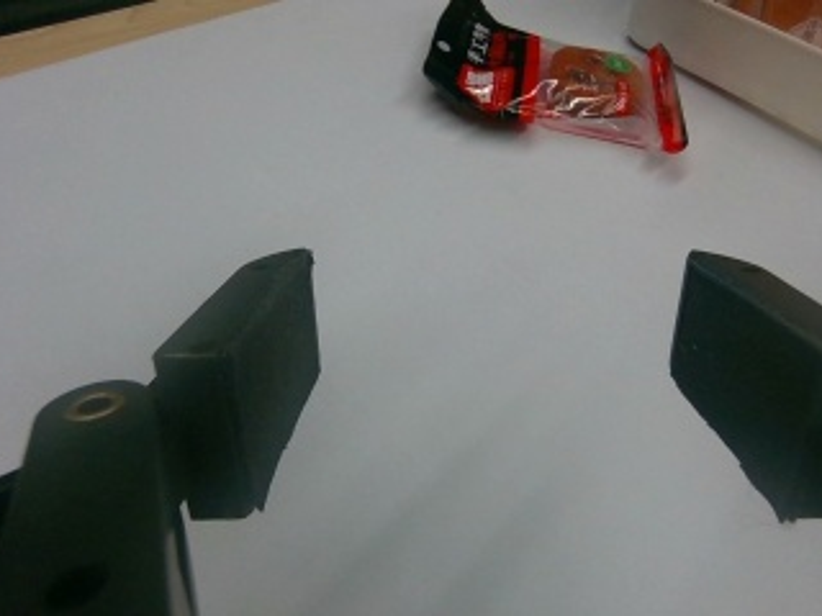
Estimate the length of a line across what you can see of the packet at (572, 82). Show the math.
Real size ≈ 14.8 cm
Edges: (431, 46), (678, 109)
Apparent size = sqrt((678 - 431)^2 + (109 - 46)^2) = 255 px
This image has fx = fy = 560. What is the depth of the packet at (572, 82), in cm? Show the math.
Depth = focal length * real size / apparent size = 560 * 14.8 / 255 = 32.5 cm
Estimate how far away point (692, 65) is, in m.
0.374
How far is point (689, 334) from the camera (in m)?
0.101
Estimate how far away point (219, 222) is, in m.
0.245
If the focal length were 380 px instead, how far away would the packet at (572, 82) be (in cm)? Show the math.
Depth = focal length * real size / apparent size = 380 * 14.8 / 255 = 22.1 cm
